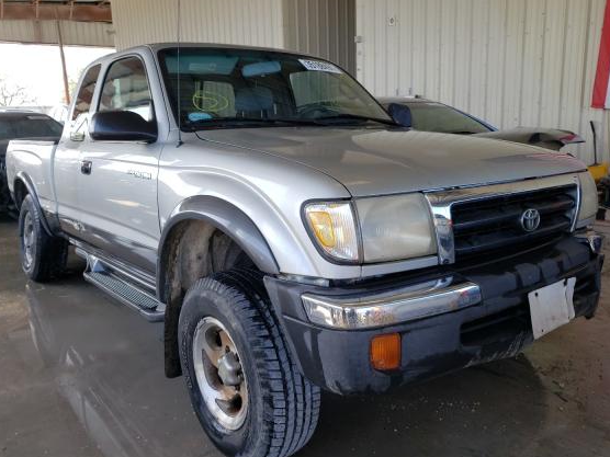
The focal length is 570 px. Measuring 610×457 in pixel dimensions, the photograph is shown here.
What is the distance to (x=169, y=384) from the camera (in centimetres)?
306

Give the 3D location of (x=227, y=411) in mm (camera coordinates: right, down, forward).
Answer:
(-329, 780, 2403)

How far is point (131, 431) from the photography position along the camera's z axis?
2606 mm

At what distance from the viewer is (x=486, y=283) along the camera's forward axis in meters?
2.00

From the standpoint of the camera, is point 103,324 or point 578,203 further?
point 103,324

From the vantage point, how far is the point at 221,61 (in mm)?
3135

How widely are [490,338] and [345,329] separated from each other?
61 centimetres

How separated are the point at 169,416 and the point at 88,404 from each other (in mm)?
473

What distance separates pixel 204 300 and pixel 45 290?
3.14m

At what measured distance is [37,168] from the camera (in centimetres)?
447

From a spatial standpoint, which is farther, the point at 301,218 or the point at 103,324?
the point at 103,324

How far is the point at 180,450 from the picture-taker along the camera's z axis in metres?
2.45

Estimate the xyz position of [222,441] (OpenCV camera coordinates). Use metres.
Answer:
(-0.34, 0.88, 2.34)

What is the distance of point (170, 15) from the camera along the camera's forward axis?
44.9 feet

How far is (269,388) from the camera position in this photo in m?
2.03

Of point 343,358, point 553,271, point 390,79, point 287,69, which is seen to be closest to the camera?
point 343,358

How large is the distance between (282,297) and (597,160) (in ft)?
21.2

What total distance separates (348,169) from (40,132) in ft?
26.3

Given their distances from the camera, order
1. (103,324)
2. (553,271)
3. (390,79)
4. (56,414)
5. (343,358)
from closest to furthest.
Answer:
(343,358), (553,271), (56,414), (103,324), (390,79)

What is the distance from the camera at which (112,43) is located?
25.0m

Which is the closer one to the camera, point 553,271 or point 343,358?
point 343,358

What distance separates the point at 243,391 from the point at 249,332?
0.41m

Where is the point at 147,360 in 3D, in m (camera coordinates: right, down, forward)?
(-0.94, 0.79, 3.38)
